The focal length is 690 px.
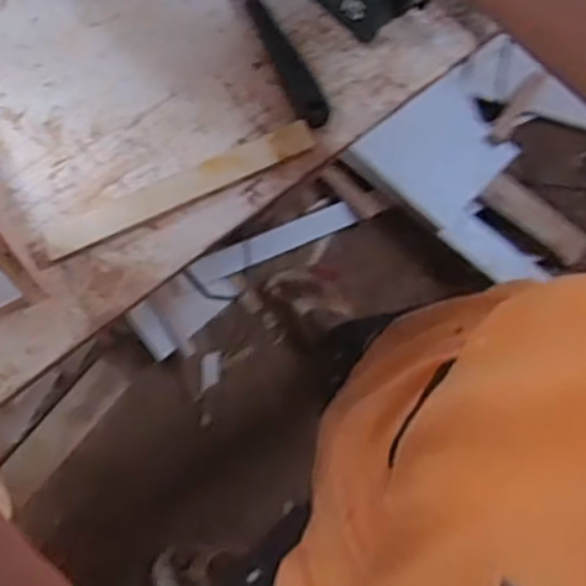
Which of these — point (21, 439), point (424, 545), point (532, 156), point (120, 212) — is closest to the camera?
point (424, 545)

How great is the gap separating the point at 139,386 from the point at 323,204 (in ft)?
1.722

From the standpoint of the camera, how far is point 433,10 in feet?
2.440

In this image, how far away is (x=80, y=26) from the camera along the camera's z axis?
2.198 ft

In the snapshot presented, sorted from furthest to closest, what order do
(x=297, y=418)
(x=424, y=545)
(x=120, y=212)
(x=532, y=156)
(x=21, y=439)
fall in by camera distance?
(x=532, y=156) → (x=297, y=418) → (x=21, y=439) → (x=120, y=212) → (x=424, y=545)

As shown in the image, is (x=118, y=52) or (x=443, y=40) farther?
(x=443, y=40)

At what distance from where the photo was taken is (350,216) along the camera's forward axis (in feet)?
4.818

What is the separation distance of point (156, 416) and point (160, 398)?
3.3 cm

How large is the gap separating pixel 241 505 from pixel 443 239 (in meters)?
0.658

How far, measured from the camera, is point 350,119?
27.40 inches

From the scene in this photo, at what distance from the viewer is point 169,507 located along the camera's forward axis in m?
1.368

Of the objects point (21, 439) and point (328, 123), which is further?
point (21, 439)

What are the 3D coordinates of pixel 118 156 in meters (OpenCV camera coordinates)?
(-0.171, -0.132, 0.643)

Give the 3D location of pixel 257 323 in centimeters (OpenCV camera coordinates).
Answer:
(-8.1, 5.6, 141.5)

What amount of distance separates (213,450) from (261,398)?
5.41 inches

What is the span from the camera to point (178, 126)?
0.665 metres

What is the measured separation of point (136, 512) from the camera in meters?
1.349

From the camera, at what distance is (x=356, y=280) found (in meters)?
1.465

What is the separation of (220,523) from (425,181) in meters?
0.786

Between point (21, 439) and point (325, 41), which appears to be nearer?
point (325, 41)

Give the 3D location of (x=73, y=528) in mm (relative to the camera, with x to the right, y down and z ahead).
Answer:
(-416, 433, 1311)

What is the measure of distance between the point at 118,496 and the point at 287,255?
571 mm

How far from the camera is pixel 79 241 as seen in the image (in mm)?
621
